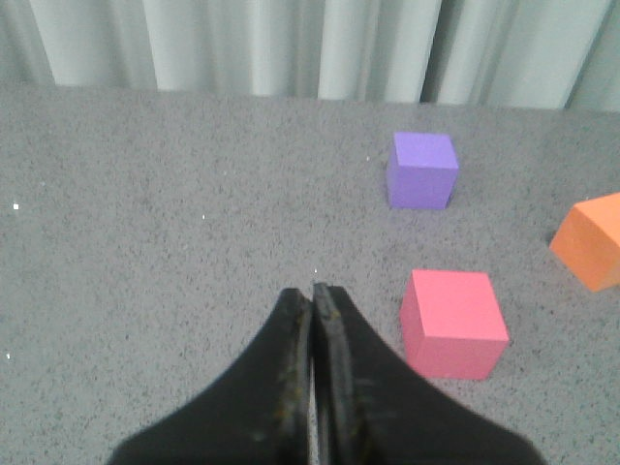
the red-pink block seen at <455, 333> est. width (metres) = 0.08
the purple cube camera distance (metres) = 0.48
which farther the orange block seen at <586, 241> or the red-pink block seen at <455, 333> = orange block
